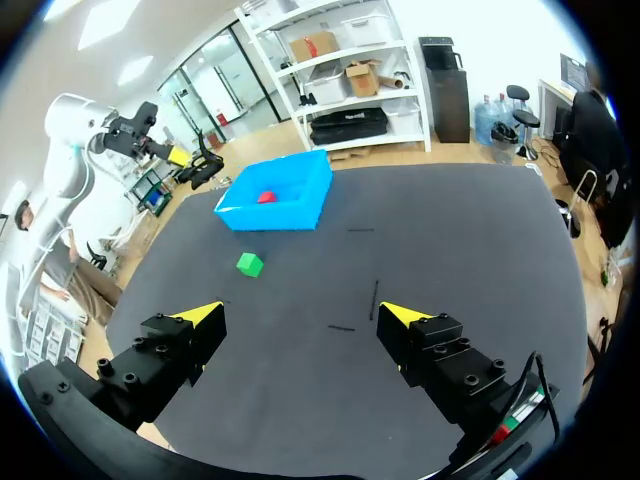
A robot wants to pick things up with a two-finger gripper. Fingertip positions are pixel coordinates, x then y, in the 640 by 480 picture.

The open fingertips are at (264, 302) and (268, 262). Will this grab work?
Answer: No

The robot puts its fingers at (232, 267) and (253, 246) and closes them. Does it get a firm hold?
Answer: No

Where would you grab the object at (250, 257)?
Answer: [[249, 286], [256, 250]]

